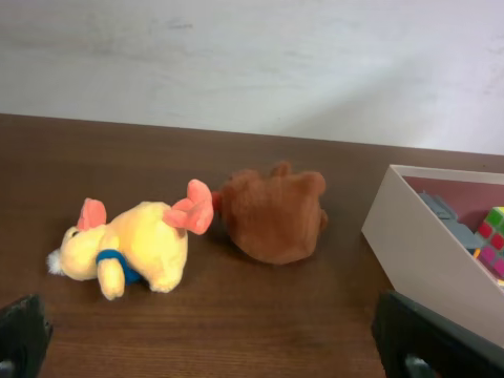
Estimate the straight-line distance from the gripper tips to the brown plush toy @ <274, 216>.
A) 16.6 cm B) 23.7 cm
B
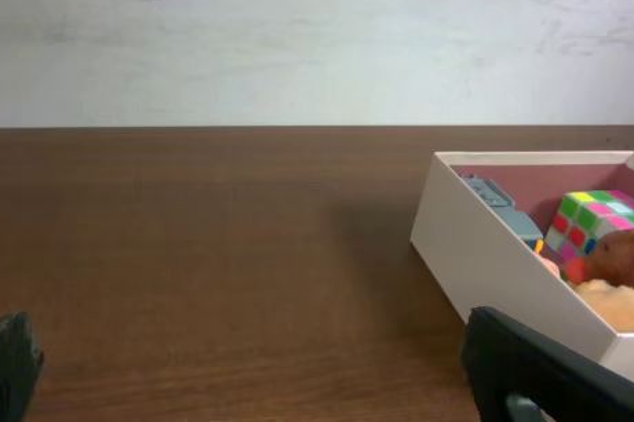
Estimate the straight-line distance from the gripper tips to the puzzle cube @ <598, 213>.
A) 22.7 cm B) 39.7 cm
B
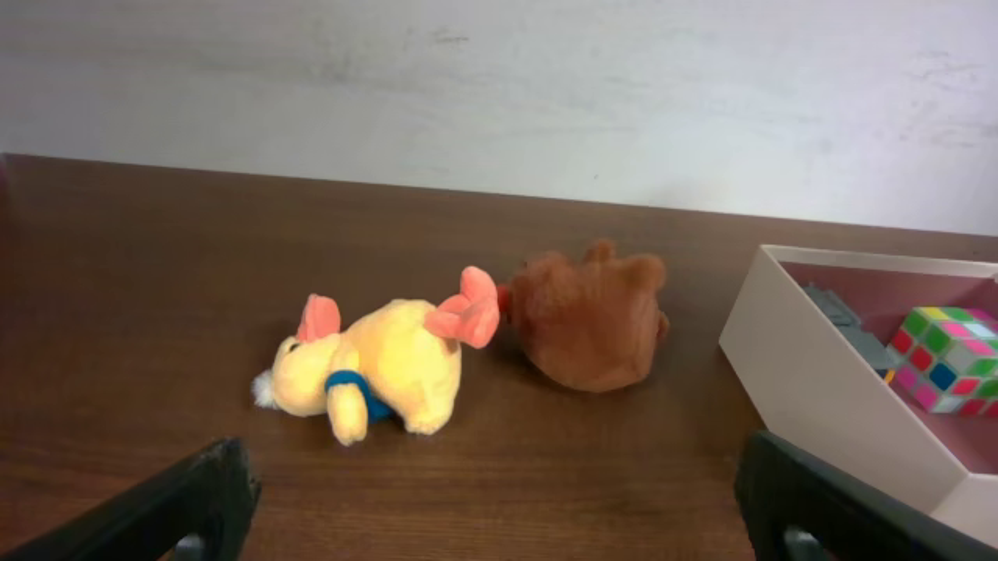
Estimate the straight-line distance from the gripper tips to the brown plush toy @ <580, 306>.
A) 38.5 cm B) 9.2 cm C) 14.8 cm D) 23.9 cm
D
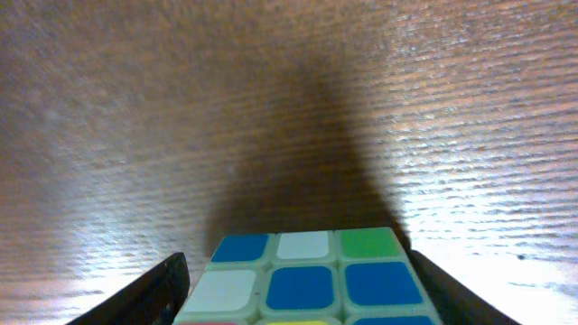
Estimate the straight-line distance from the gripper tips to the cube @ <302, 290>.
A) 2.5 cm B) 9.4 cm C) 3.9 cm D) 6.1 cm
A
